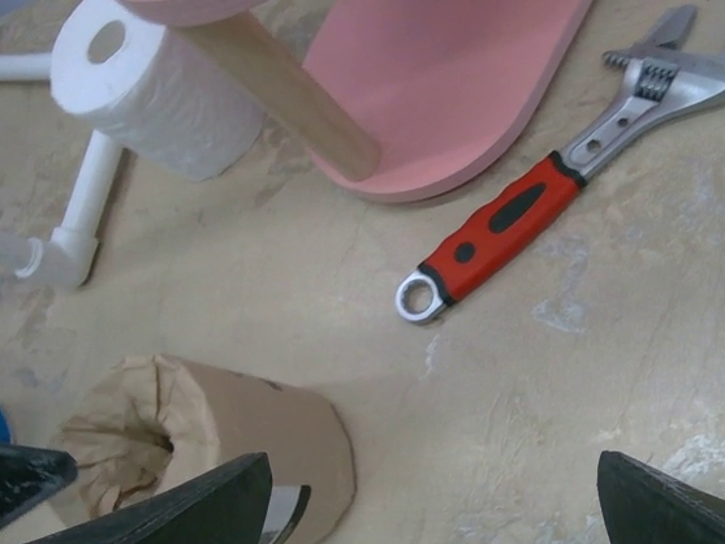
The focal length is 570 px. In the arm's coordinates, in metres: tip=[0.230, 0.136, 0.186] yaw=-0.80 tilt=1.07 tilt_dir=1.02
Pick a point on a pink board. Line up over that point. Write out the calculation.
Pink board: pixel (434, 68)
Going straight down, the gripper lands at: (568, 471)
Error right in the picture ≈ -0.060 m
Error up in the picture ≈ 0.249 m
Picture right, in the arm's axes = (cos(yaw), sin(yaw)) = (cos(-0.80), sin(-0.80)) = (0.697, -0.717)
Picture up, in the arm's axes = (-sin(yaw), cos(yaw)) = (0.717, 0.697)
Move = error right × picture right + error up × picture up = -0.060 × (0.697, -0.717) + 0.249 × (0.717, 0.697) = (0.137, 0.217) m
New position = tip + move = (0.230, 0.136) + (0.137, 0.217) = (0.367, 0.353) m
Length of the move = √(0.137² + 0.217²) = 0.257 m
Lined up before the move (within 0.02 m)? 0.257 ≥ 0.02, so no
